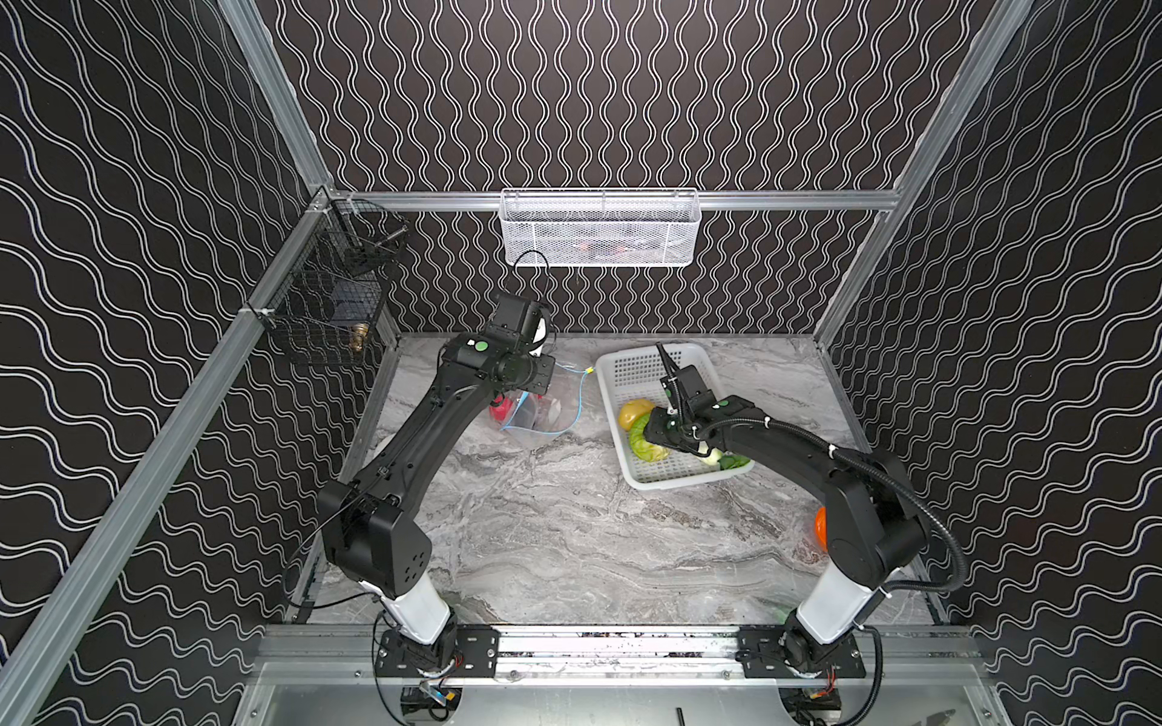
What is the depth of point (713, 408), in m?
0.680
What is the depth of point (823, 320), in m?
1.222
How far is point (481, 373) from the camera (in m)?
0.538
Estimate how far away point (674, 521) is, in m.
0.909
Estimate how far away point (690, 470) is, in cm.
97.3
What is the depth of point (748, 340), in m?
1.225
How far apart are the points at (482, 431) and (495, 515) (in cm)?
20.6
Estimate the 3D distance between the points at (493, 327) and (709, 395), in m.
0.360
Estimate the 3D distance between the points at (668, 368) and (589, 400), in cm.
38.9
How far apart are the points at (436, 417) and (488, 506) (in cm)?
47.9
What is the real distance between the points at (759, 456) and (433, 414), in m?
0.420
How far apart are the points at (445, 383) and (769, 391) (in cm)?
85.3
